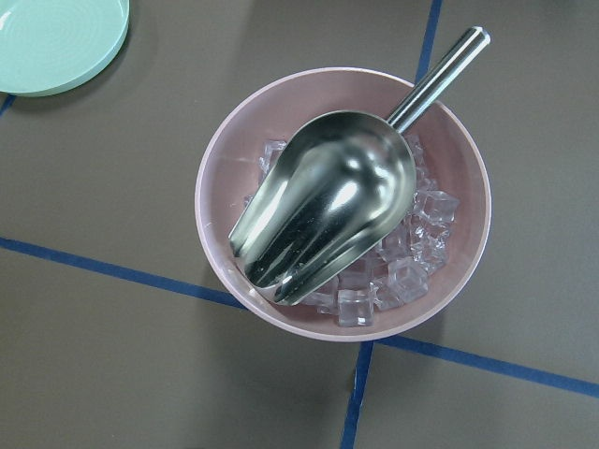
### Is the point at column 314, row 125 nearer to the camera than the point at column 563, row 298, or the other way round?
point at column 314, row 125

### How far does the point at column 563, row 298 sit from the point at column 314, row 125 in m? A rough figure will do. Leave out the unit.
0.25

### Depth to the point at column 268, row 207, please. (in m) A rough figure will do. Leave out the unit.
0.31

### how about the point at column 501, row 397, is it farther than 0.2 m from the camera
yes

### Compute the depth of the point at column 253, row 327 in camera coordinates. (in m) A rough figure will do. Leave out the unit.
0.36

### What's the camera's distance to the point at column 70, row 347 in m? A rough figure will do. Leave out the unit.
0.36

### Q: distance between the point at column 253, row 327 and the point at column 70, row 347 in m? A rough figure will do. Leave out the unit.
0.15

